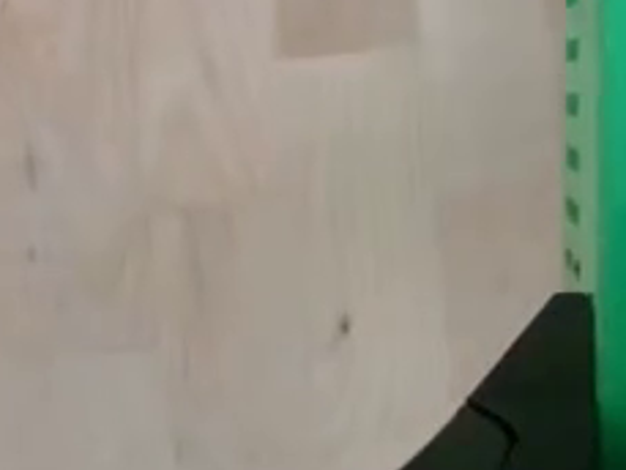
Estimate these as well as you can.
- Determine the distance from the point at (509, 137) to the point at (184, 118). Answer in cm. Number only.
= 11.0
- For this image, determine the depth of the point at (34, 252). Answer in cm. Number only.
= 30.5
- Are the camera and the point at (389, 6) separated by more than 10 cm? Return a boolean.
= true
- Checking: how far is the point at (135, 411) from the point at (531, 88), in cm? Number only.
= 17.1
